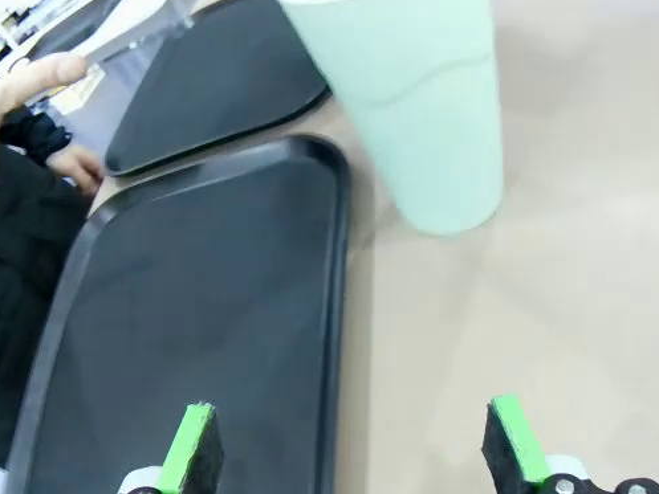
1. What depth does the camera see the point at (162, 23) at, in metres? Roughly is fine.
Roughly 0.88 m
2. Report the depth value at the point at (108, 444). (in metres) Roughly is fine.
Roughly 0.27 m
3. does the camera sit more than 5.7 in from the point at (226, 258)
Yes
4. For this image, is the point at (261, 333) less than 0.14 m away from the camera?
No
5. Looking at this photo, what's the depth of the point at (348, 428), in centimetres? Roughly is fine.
Roughly 22 cm
